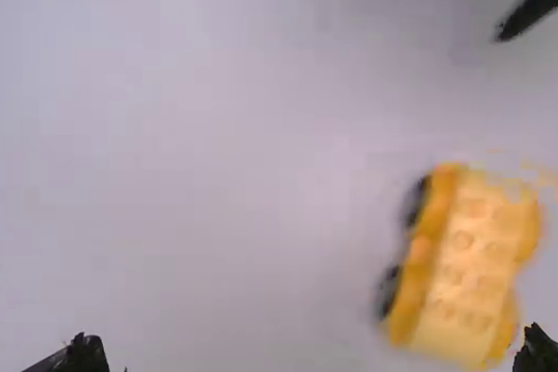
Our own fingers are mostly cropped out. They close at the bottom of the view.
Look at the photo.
Query: Operator check: the yellow build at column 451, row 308 left or right of TCP? Answer in a sentence.
Result: Relative to the end effector, the yellow build falls on the right.
Query: Does the TCP fall short of the yellow build after 4 cm along its heading?
Result: Yes.
